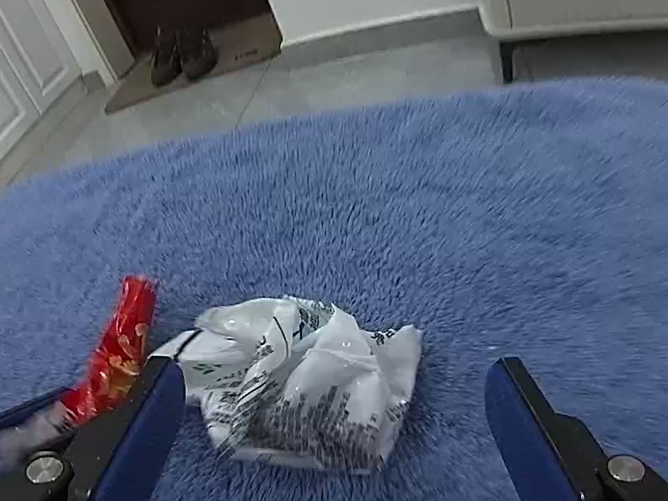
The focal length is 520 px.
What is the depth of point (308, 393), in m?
0.149
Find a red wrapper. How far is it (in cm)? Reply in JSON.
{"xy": [115, 362], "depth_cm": 20.0}
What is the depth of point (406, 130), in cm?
28.0
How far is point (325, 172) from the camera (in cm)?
27.6
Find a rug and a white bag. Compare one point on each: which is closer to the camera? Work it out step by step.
Rug: at (584, 228), depth: about 19.5 cm
White bag: at (289, 385), depth: about 15.0 cm
Depths: 15.0 < 19.5
Answer: white bag
